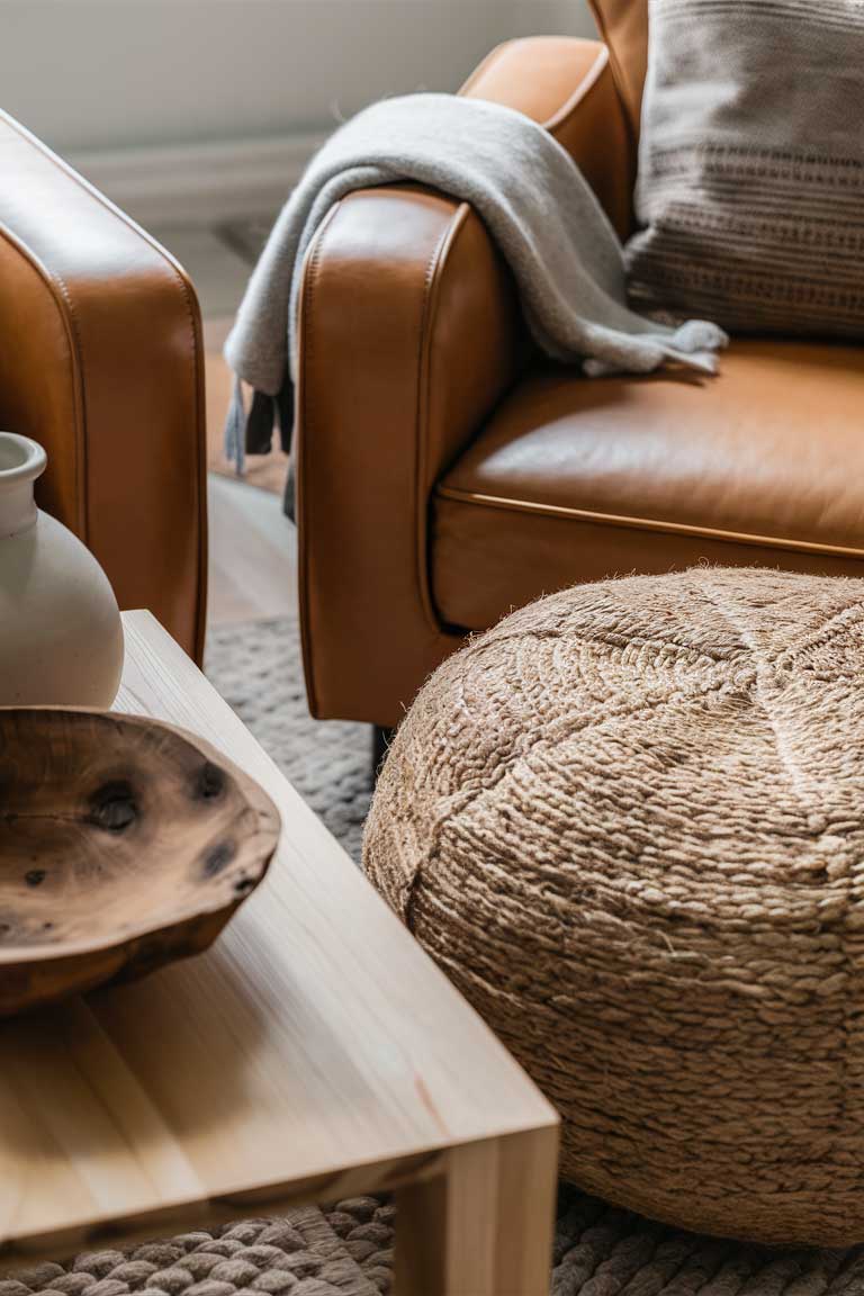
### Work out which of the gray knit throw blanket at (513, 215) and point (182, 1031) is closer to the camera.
Point (182, 1031).

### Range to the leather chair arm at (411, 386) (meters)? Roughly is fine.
2.4 m.

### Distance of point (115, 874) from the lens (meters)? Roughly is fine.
1.7 m.

